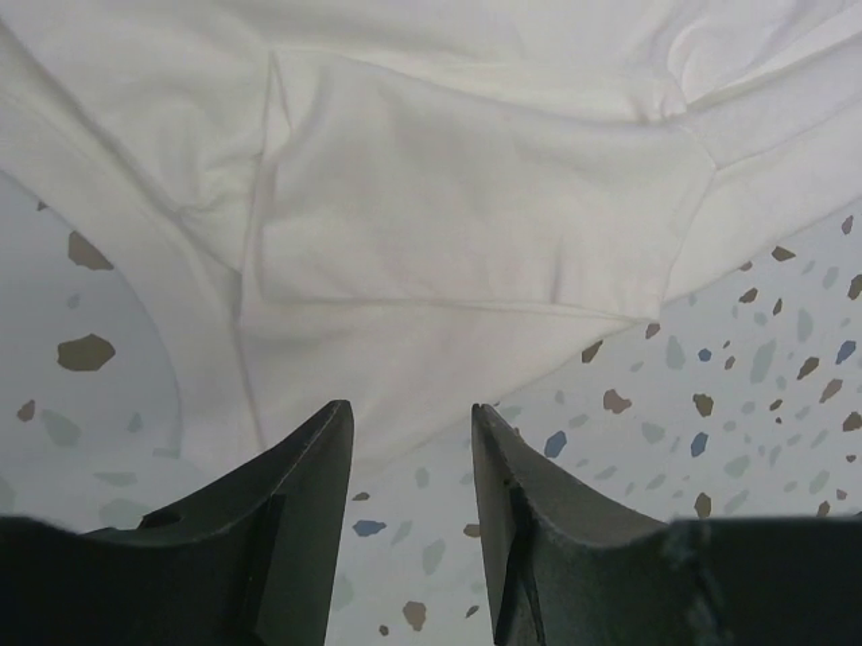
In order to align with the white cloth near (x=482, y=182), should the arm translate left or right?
right
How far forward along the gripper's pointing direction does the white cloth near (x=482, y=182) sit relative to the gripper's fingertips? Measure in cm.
12.1 cm
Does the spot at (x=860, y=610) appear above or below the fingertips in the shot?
below
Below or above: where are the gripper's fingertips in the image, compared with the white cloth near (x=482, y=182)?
below
